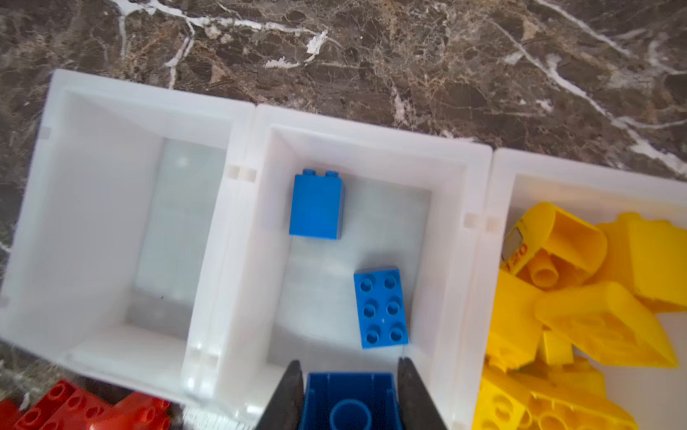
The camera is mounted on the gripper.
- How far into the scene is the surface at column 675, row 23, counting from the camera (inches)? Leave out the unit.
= 8.1
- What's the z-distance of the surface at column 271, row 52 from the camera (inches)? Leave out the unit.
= 9.1
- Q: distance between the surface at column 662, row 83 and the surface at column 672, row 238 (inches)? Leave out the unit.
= 5.4
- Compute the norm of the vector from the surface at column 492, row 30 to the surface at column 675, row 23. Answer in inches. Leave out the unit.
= 5.1
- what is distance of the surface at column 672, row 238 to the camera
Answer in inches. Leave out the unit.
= 5.5
